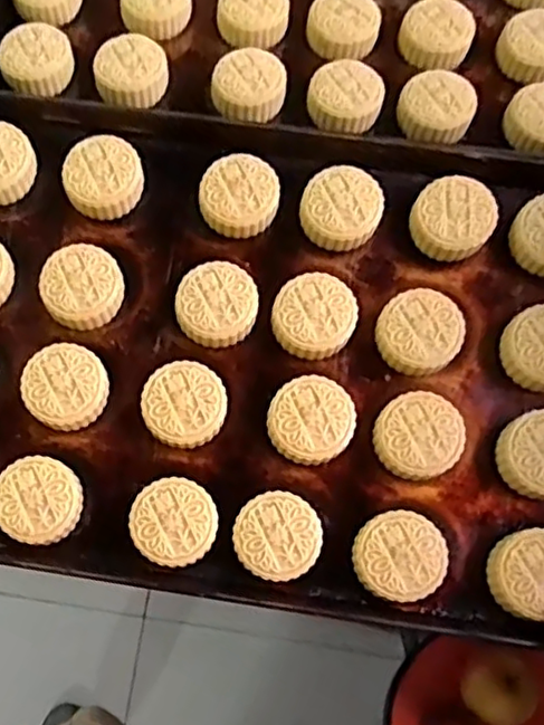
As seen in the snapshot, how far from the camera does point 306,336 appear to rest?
57.6 centimetres

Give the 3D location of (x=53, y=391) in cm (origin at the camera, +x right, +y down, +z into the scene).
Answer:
(-17.3, 2.4, 54.3)

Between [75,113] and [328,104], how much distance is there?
0.228m

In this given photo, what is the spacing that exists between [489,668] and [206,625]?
59.4 centimetres

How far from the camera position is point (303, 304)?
582 mm

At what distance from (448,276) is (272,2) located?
0.321 meters

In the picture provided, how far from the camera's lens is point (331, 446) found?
549mm

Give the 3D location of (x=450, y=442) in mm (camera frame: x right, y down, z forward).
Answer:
(136, 64, 555)

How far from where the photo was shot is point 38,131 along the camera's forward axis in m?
0.635

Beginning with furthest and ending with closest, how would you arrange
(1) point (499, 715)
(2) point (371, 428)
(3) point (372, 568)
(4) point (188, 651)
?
(4) point (188, 651), (1) point (499, 715), (2) point (371, 428), (3) point (372, 568)

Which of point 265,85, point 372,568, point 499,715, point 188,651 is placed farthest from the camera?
point 188,651

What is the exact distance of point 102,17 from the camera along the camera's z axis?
752 millimetres

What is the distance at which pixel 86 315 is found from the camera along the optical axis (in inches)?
22.45

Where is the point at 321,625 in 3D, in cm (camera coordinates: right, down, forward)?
(9.2, 49.8, 130.1)

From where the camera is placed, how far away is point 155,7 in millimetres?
706

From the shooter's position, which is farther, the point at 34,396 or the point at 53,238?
the point at 53,238

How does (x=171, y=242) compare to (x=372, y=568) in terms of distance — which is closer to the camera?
(x=372, y=568)

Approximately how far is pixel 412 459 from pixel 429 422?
0.031 metres

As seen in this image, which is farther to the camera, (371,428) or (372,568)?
(371,428)

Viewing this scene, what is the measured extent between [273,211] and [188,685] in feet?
3.209

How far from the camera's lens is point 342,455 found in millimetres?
573

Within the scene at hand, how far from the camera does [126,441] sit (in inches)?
22.21

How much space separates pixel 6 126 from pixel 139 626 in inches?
37.85
